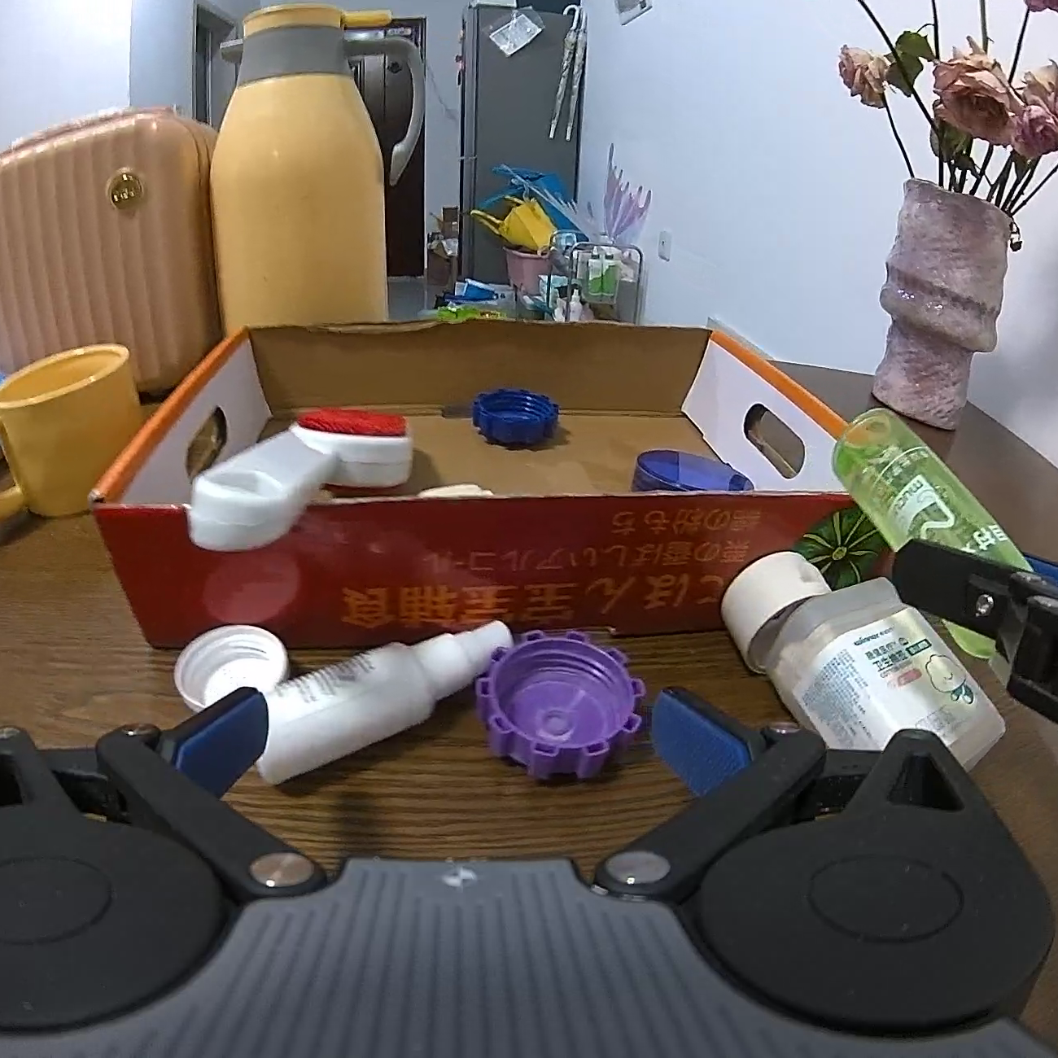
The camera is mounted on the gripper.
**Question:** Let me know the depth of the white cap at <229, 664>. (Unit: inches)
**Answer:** Approx. 8.0 in

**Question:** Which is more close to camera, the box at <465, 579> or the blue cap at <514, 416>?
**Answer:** The box

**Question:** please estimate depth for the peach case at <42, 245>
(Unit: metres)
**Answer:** Approx. 0.345 m

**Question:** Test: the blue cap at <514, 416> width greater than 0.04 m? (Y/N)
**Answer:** Y

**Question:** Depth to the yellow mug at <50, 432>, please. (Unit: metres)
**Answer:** Approx. 0.274 m

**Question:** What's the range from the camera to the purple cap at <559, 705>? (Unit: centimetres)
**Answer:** Approx. 19.6 cm

